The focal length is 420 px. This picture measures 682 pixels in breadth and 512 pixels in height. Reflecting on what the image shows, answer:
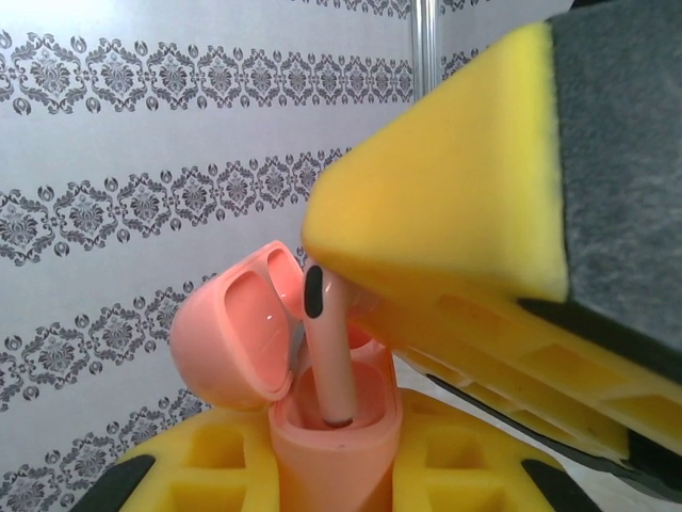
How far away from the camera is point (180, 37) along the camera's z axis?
0.466 meters

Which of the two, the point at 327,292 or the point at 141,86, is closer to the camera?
the point at 327,292

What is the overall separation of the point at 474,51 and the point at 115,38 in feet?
1.751

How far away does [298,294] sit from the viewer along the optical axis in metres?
0.101

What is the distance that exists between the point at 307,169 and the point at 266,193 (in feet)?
0.263

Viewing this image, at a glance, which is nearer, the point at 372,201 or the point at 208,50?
the point at 372,201

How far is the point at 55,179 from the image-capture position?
40.4 centimetres

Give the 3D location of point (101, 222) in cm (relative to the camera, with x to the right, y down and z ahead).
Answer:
(-24.4, -3.9, 43.7)

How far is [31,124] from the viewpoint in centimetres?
38.5

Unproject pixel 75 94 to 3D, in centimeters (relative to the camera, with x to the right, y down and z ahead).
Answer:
(-25.3, -16.1, 40.5)

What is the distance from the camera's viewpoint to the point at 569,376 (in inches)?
1.80

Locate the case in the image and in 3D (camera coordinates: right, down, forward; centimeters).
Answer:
(336,448), at (0.0, 2.6, 5.7)

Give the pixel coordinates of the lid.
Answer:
(240, 331)

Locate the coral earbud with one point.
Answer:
(330, 352)

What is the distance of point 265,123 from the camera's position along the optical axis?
0.556 m

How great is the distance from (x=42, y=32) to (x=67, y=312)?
0.874 ft

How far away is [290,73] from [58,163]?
0.313m

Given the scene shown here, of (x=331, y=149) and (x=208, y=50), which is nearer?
(x=208, y=50)

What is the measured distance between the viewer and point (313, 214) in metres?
0.063

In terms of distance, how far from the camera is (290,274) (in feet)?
0.338
